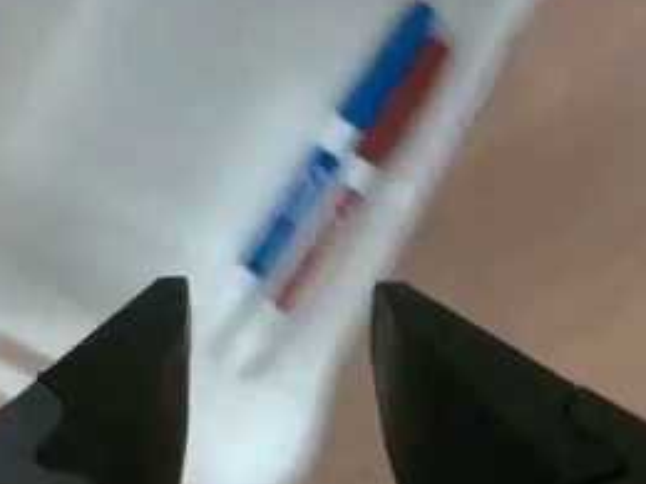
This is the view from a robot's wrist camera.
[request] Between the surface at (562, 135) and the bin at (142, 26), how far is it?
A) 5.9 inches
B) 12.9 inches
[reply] A)
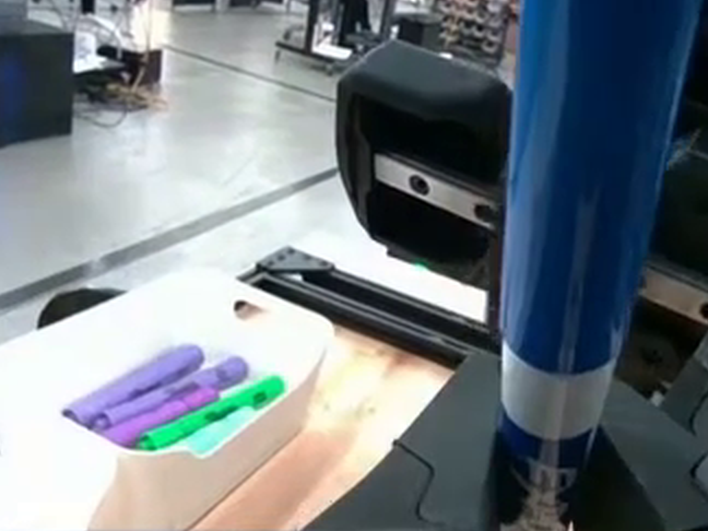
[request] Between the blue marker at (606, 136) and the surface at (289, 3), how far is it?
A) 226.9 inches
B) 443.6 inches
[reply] A)
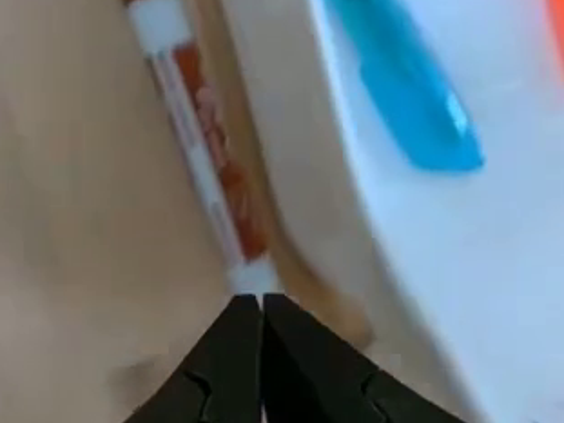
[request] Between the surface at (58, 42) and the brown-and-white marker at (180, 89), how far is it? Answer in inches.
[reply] 1.1 inches
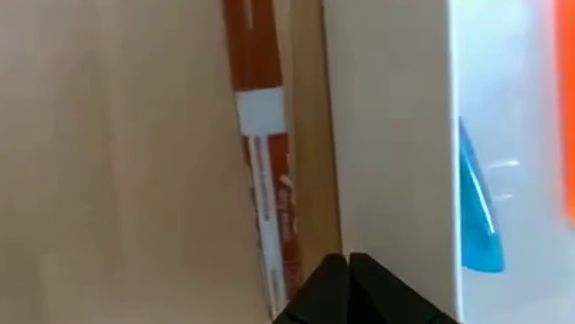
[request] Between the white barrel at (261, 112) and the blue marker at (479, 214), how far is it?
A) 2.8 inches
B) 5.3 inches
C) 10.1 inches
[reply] A)
